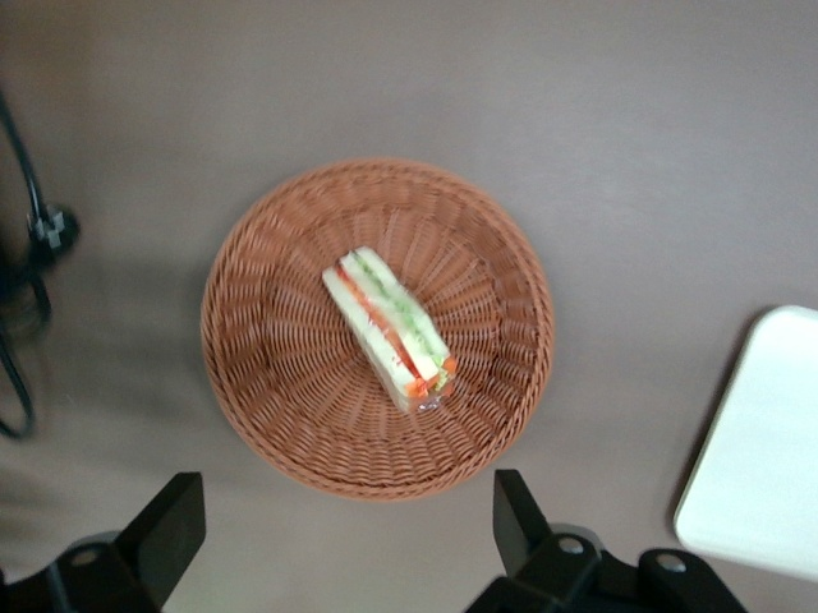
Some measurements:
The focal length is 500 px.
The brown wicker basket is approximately 0.289 m in width.
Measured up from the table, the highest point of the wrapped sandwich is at 0.110 m.
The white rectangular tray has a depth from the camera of 0.510 m.
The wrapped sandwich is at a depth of 0.380 m.
